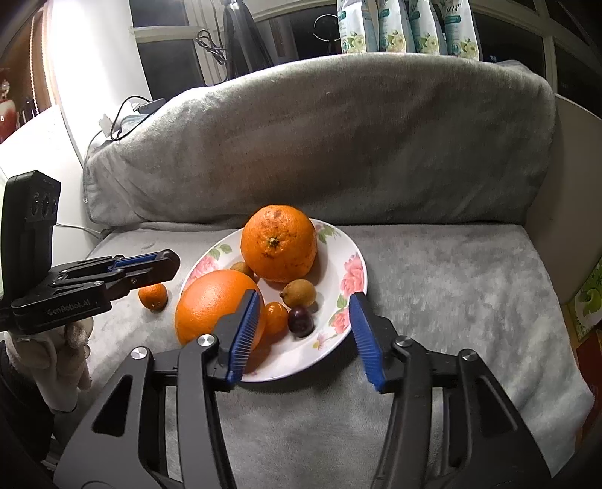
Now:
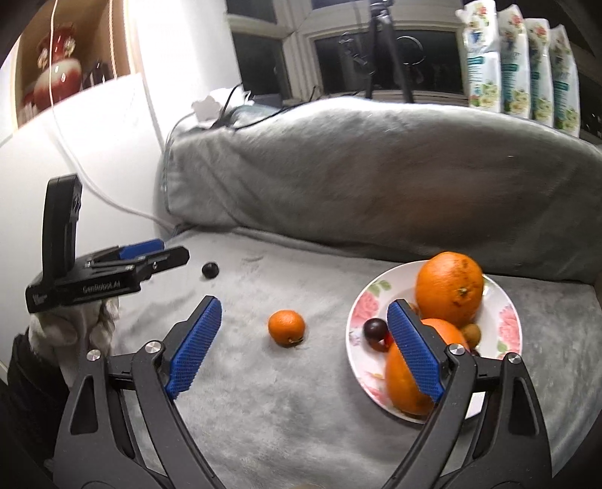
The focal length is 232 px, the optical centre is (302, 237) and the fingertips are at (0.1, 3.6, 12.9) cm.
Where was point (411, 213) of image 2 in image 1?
[244, 178]
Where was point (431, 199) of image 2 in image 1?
[256, 160]
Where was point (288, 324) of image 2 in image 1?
[149, 292]
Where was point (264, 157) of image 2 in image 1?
[136, 158]
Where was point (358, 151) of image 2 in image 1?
[187, 135]
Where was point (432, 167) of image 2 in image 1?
[247, 130]
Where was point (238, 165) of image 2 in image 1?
[125, 169]
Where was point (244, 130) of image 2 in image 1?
[124, 138]
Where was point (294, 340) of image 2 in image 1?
[156, 305]
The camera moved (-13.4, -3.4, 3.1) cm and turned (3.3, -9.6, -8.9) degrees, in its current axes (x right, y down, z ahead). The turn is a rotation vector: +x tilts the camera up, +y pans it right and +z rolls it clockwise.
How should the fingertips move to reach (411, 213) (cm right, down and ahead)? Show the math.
Same point in image 1: (244, 178)
Lens distortion: too large to triangulate
Depth by eye ≈ 23.9 cm
Right of the camera ≈ 12.2 cm
Down from the camera ≈ -2.7 cm
From the fingertips = (right, down, depth) − fingertips = (12.2, -2.7, 23.9) − (0.1, 3.6, 12.9) = (12.1, -6.3, 11.0) cm
Is that point where the fingertips would close? no
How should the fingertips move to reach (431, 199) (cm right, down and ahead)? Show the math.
Same point in image 1: (256, 160)
Lens distortion: too large to triangulate
Depth by eye ≈ 21.8 cm
Right of the camera ≈ 13.8 cm
Down from the camera ≈ -4.1 cm
From the fingertips = (right, down, depth) − fingertips = (13.8, -4.1, 21.8) − (0.1, 3.6, 12.9) = (13.7, -7.7, 8.9) cm
Is that point where the fingertips would close? no
